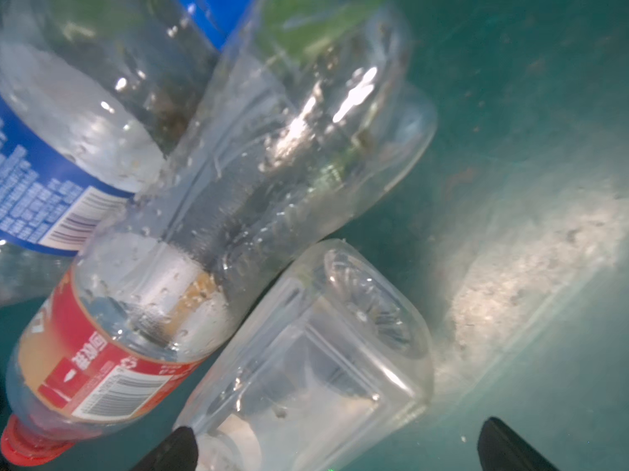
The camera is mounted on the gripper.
Treated as a south-up map, would the red cap at x=27, y=449 lie to the south of the bottle at x=63, y=131?
Answer:
no
Is `depth(the bottle at x=63, y=131) - depth(the red cap at x=27, y=449)` negative or positive?
Answer:
negative
Suppose a sound pulse were emitted from the camera. Which would it hit sooner, the red cap at x=27, y=449 or the bottle at x=63, y=131?
Answer:
the bottle
